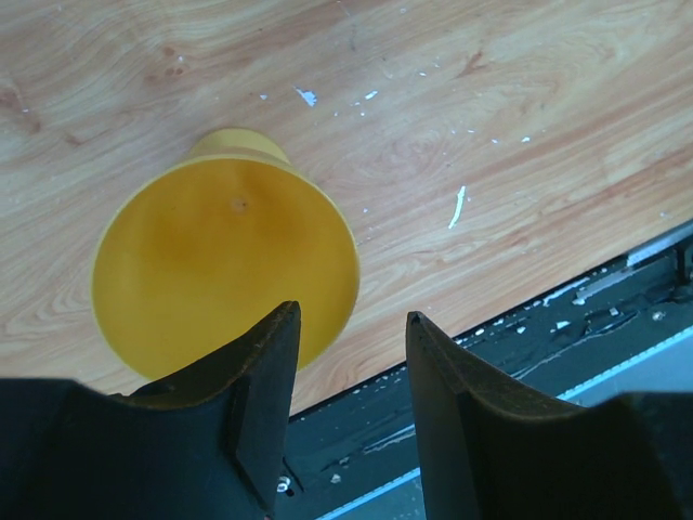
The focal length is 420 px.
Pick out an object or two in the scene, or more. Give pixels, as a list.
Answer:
- yellow wine glass (222, 261)

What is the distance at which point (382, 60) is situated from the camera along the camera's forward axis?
0.275m

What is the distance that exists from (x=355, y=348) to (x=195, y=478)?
0.294 metres

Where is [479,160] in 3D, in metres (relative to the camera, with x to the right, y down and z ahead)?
(0.094, -0.077, 0.316)

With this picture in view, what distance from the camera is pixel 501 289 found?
1.196ft

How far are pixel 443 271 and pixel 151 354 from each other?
0.806 ft

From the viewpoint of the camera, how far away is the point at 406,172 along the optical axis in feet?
1.005

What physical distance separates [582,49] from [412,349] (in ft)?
0.954

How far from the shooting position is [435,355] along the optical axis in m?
0.099

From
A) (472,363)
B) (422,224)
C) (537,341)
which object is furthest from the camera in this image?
(537,341)

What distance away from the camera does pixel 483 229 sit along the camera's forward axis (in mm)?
338

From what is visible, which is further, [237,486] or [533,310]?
[533,310]

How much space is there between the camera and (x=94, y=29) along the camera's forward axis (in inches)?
9.21

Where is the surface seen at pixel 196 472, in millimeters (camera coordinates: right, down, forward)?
(-22, 30, 59)

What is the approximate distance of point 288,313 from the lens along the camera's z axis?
0.134 metres

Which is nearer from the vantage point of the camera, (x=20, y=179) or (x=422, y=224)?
(x=20, y=179)

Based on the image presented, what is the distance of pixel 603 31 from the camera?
302mm

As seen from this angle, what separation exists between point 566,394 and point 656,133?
0.255 meters
